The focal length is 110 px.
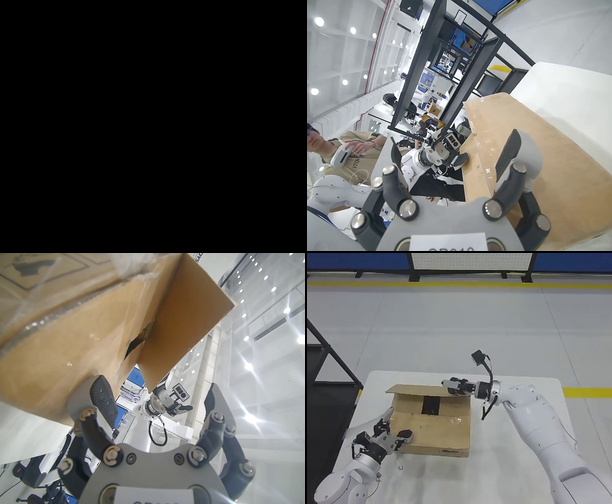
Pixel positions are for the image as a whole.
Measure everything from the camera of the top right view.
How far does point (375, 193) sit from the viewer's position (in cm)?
7.4

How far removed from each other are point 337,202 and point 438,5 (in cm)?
92.4

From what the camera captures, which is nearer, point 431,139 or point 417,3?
point 431,139

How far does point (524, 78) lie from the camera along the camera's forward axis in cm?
50.8

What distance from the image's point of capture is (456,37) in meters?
2.92

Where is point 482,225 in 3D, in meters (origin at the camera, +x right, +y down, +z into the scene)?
(0.012, 0.047, 0.054)

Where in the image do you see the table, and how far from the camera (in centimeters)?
[569,83], 31.9 centimeters

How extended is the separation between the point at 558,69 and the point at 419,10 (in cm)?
437.4

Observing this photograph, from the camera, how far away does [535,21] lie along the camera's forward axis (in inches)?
60.95

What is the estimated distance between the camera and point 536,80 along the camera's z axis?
43.8 centimetres

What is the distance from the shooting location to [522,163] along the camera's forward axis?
7.6 centimetres

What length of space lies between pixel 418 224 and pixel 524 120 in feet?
0.70

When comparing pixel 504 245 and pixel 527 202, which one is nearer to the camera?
pixel 504 245

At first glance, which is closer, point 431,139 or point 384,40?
point 431,139

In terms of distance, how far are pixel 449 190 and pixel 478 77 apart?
33.23 inches

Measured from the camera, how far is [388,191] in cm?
6.7

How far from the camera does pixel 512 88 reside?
881mm

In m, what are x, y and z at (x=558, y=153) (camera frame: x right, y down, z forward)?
(0.132, 0.037, 0.146)
